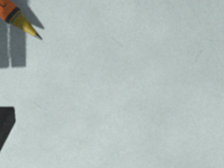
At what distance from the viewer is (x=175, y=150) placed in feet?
0.585

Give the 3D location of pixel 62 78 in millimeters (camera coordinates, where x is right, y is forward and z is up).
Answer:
(-35, 134, 4)

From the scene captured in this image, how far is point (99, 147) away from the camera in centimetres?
16.3

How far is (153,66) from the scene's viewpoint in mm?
145

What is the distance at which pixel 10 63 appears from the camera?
0.122 metres

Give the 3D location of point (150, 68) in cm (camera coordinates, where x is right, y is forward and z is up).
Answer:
(2.5, 14.5, 1.2)

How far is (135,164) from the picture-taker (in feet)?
0.579

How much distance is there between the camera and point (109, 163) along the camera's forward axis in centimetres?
17.1

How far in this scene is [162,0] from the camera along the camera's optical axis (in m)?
0.128

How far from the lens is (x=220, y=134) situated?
0.590 feet

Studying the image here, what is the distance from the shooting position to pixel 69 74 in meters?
0.134
